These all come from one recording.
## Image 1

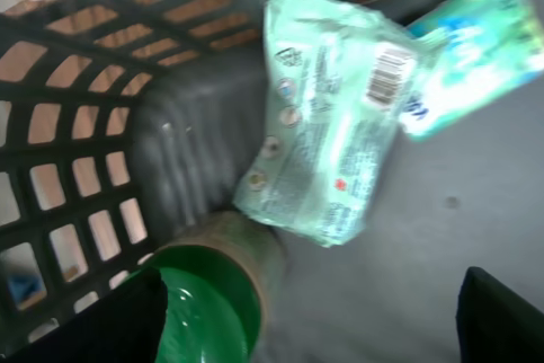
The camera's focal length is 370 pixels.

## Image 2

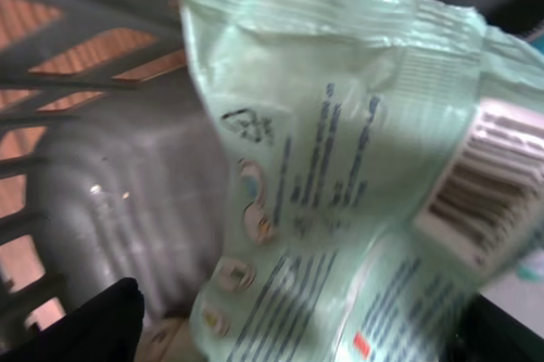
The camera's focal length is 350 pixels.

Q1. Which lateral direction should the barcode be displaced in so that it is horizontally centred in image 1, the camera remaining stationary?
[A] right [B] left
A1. B

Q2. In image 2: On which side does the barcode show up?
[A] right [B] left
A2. A

